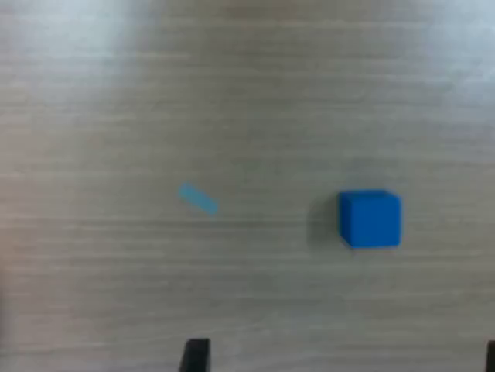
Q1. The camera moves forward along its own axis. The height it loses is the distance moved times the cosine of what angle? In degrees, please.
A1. 10

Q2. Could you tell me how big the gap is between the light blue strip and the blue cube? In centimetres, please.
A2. 6.7

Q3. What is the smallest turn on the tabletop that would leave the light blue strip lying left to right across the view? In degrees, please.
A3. 33

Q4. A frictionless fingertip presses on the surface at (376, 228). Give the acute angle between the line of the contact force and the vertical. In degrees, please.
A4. 1

